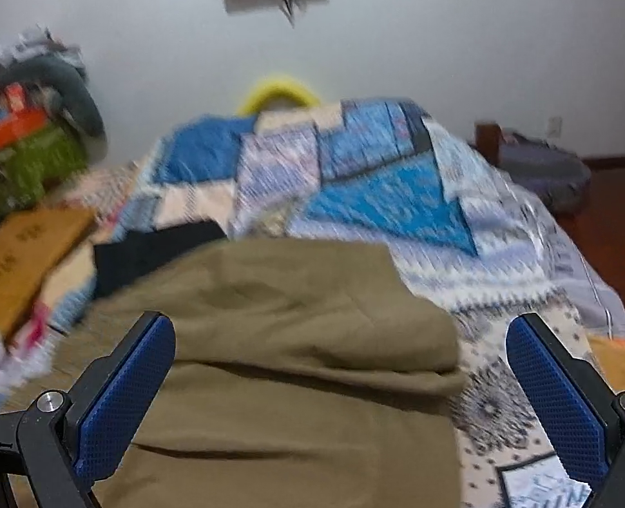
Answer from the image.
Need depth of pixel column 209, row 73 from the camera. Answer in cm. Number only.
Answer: 150.0
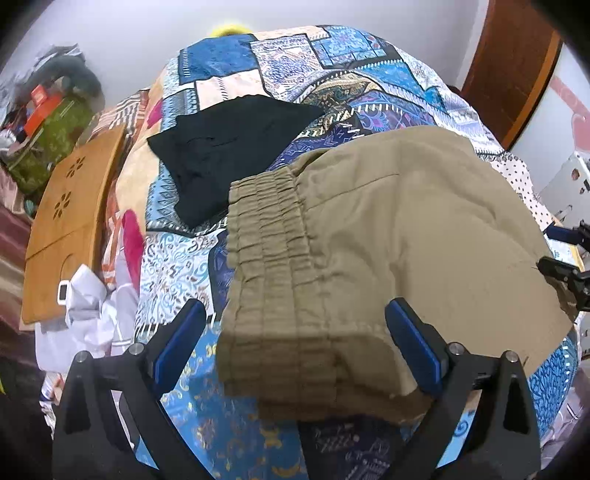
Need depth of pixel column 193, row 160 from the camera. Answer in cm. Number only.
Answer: 31.4
